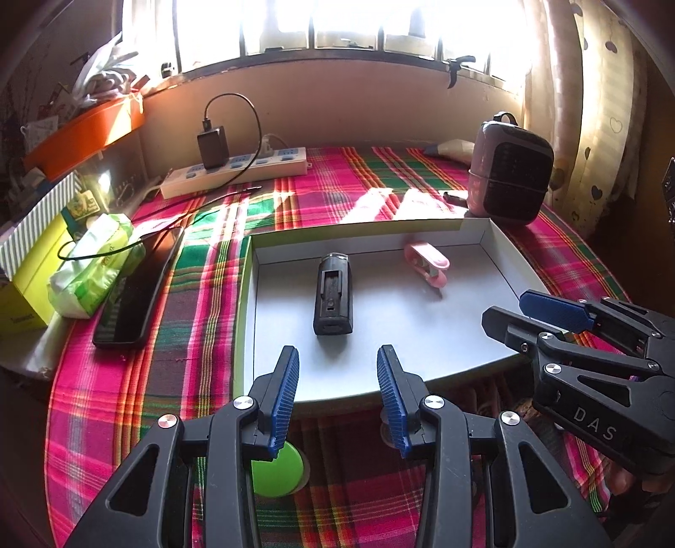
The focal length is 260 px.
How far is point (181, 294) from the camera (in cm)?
21.2
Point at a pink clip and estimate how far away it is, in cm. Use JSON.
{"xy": [422, 256], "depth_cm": 20.9}
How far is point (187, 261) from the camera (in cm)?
24.2
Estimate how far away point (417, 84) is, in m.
0.410
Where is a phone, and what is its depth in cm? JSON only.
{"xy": [125, 318], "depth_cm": 18.0}
